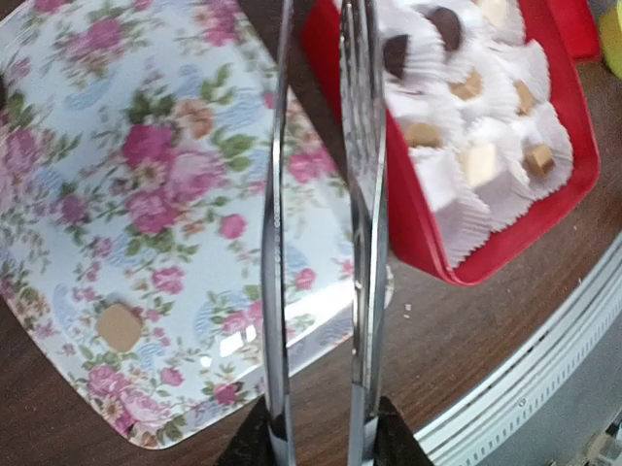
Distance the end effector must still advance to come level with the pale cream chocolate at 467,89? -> 15.7 cm.
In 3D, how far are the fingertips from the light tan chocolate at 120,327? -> 13.5 cm.
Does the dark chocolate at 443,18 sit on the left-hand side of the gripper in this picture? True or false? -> False.
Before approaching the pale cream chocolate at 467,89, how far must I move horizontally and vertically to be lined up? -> 10.0 cm right, 10.3 cm up.
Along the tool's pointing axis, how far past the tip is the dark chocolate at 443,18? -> 16.2 cm.
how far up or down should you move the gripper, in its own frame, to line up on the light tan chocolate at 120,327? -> 2.5 cm down.
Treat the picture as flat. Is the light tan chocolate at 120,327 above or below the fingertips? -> Above.
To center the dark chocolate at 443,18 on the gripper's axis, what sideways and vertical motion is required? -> 8.3 cm right, 15.3 cm up.
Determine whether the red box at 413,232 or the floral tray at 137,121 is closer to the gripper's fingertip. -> The red box.
